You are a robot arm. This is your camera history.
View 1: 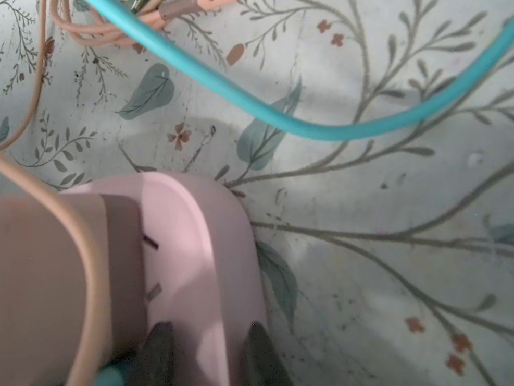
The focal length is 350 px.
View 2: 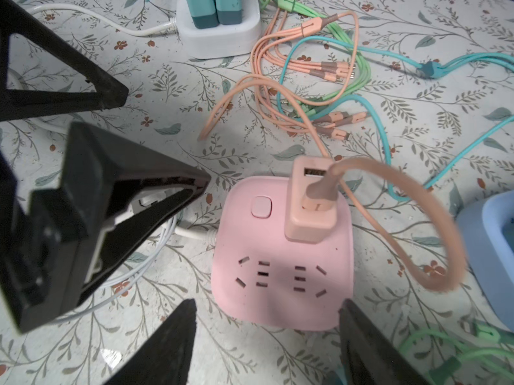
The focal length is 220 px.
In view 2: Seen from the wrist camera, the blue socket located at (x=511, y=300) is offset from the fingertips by 0.167 m right.
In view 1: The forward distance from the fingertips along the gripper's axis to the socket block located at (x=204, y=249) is 0.012 m.
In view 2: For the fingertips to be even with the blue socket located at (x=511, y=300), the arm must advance 0.036 m.
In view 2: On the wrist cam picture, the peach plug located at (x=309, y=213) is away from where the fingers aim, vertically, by 0.025 m up.
